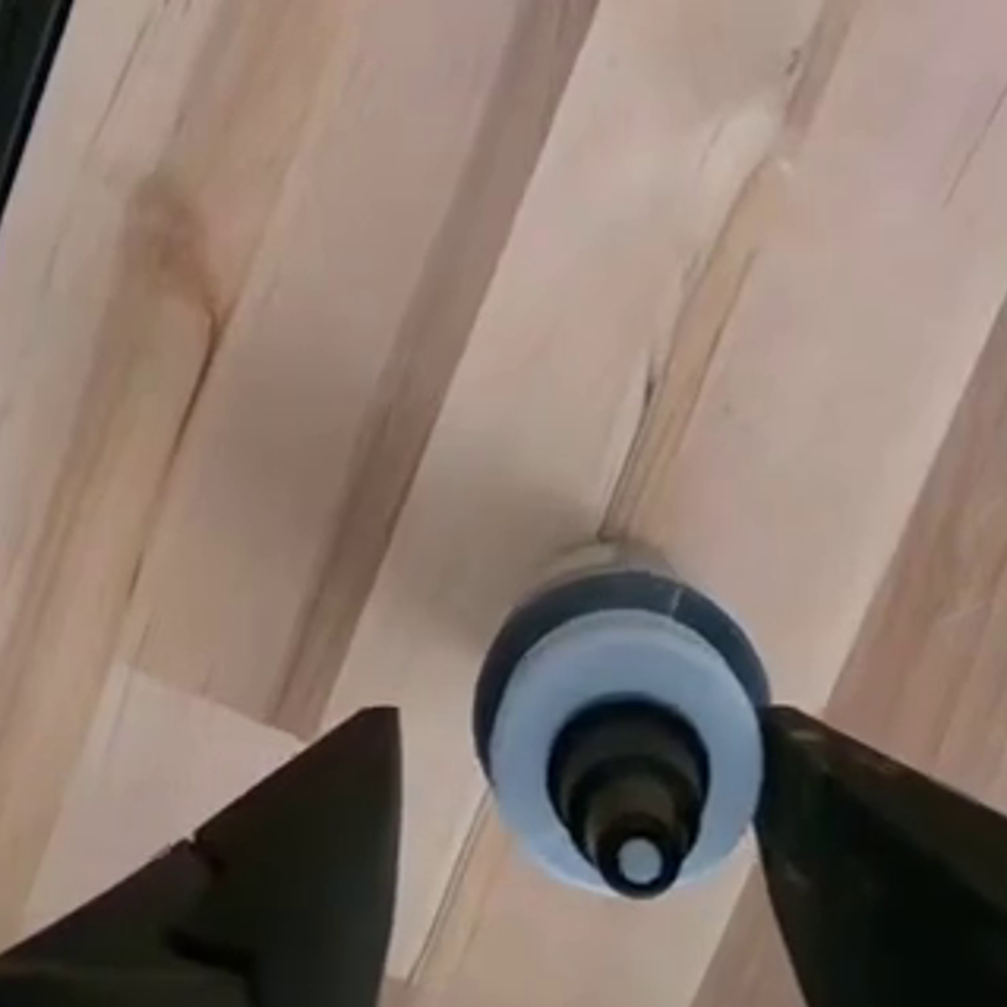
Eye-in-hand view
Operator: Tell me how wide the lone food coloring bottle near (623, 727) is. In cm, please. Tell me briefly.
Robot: The breadth of the lone food coloring bottle near (623, 727) is about 3.6 cm.
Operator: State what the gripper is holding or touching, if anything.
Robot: The right finger appears to be at or against the side of the bottle-like object, while the left finger is clear of it.
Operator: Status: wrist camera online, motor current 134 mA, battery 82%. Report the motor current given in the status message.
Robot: The motor current is 134 mA.
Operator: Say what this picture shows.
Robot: It shows a small bottle-like object with a dark tip on a wooden surface, between two dark gripper fingers.
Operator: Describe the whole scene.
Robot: A small bottle-like object with a pale blue-grey shoulder and a dark nozzle-like tip stands on a light wood-plank surface, seen from above. Two dark gripper fingers reach in from the lower left and lower right, on either side of it. A dark edge is visible in the upper left corner.
